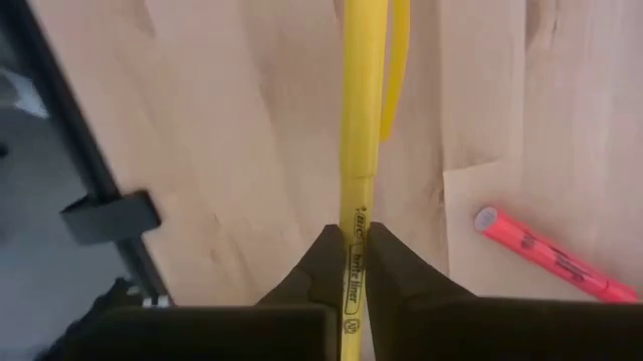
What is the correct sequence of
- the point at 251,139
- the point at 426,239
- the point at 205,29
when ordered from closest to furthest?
the point at 205,29, the point at 251,139, the point at 426,239

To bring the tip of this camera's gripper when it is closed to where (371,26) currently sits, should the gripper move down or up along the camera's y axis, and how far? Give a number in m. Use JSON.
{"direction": "up", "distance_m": 0.058}

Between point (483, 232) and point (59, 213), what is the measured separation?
266 mm

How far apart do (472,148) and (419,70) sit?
56 mm

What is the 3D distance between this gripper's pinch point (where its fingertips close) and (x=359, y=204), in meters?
0.017

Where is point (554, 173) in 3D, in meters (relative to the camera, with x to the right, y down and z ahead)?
(0.142, -0.005, 0.194)

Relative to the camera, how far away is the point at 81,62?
6.81 inches

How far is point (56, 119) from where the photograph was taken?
0.185 m

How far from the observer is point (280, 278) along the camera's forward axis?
0.225 m

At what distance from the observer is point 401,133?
0.185 metres

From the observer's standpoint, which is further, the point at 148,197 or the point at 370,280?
the point at 148,197

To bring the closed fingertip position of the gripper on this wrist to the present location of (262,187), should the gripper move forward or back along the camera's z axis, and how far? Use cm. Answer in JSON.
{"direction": "forward", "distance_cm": 9.0}

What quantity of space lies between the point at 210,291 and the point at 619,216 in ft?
0.899

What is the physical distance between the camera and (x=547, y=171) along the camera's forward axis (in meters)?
0.193

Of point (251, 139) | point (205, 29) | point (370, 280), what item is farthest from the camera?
point (251, 139)

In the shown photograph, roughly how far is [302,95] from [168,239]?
0.424 feet

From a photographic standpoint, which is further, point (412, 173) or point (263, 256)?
point (263, 256)

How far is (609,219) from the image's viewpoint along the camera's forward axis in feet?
0.671

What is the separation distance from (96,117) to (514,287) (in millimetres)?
289

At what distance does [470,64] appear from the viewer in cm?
17.1

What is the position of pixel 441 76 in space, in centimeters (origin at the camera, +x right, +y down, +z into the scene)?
(6.6, -5.7, 17.3)

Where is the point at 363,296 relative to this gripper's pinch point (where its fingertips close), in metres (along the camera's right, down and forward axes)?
(0.003, 0.017, -0.008)

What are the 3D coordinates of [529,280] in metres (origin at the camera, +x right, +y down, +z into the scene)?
(0.147, 0.068, 0.223)

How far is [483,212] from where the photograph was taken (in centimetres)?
20.2

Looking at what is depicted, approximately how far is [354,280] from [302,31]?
0.128 m

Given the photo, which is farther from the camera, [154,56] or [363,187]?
[154,56]

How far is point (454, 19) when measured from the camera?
0.163 meters
